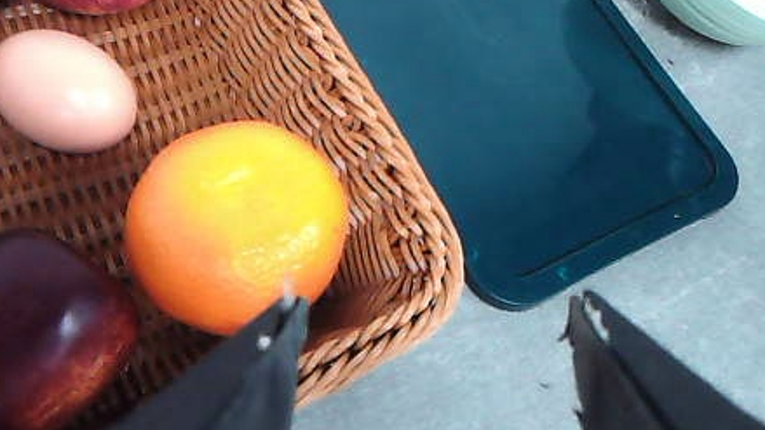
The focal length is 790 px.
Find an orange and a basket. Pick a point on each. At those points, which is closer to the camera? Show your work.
Orange: at (239, 208), depth ≈ 26.5 cm
Basket: at (236, 42), depth ≈ 35.1 cm
Comparison: 26.5 < 35.1
Closer: orange
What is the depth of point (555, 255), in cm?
36.7
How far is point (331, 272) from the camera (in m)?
0.284
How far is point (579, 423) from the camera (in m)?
0.332
